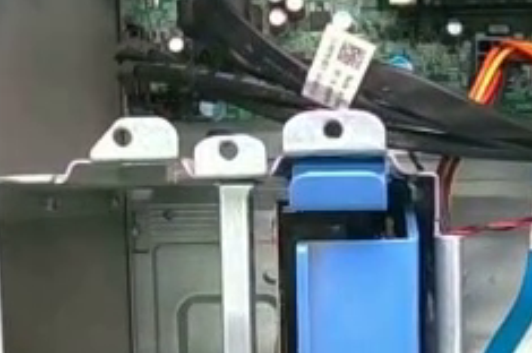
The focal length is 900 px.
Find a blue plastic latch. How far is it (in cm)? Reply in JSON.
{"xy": [354, 283], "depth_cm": 15.5}
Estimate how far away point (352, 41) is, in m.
0.216
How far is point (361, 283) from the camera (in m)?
0.155
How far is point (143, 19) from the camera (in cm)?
28.8
